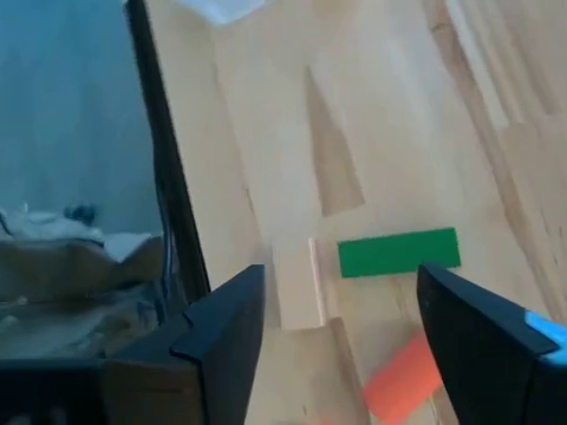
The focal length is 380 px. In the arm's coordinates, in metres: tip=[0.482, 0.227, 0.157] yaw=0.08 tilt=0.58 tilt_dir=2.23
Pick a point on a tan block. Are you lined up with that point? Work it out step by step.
Tan block: pixel (299, 283)
Where the gripper would land: (404, 267)
Error right in the image ≈ -0.070 m
Error up in the image ≈ -0.011 m
Image right, in the arm's axes = (cos(yaw), sin(yaw)) = (cos(0.08), sin(0.08)) = (0.997, 0.080)
Image up, in the arm's axes = (-sin(yaw), cos(yaw)) = (-0.080, 0.997)
Move = error right × image right + error up × image up = -0.070 × (0.997, 0.080) + (-0.011) × (-0.080, 0.997) = (-0.069, -0.017) m
Goal = tip + move = (0.482, 0.227) + (-0.069, -0.017) = (0.413, 0.210) m
Distance to move = √((-0.069)² + (-0.017)²) = 0.071 m
Lined up (within 0.02 m)? 0.071 ≥ 0.02, so no
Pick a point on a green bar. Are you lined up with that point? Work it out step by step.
Green bar: pixel (398, 253)
Where the gripper would land: (404, 267)
Error right in the image ≈ -0.003 m
Error up in the image ≈ 0.009 m
Image right, in the arm's axes = (cos(yaw), sin(yaw)) = (cos(0.08), sin(0.08)) = (0.997, 0.080)
Image up, in the arm's axes = (-sin(yaw), cos(yaw)) = (-0.080, 0.997)
Move = error right × image right + error up × image up = -0.003 × (0.997, 0.080) + 0.009 × (-0.080, 0.997) = (-0.004, 0.009) m
Goal = tip + move = (0.482, 0.227) + (-0.004, 0.009) = (0.478, 0.236) m
Distance to move = √((-0.004)² + 0.009²) = 0.010 m
Lined up (within 0.02 m)? 0.010 < 0.02, so yes
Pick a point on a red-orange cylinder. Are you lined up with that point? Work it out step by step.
Red-orange cylinder: pixel (404, 377)
Where the gripper would land: (404, 267)
Error right in the image ≈ 0.000 m
Error up in the image ≈ -0.064 m
Image right, in the arm's axes = (cos(yaw), sin(yaw)) = (cos(0.08), sin(0.08)) = (0.997, 0.080)
Image up, in the arm's axes = (-sin(yaw), cos(yaw)) = (-0.080, 0.997)
Move = error right × image right + error up × image up = 0.000 × (0.997, 0.080) + (-0.064) × (-0.080, 0.997) = (0.005, -0.064) m
Goal = tip + move = (0.482, 0.227) + (0.005, -0.064) = (0.487, 0.163) m
Distance to move = √(0.005² + (-0.064)²) = 0.064 m
Lined up (within 0.02 m)? 0.064 ≥ 0.02, so no
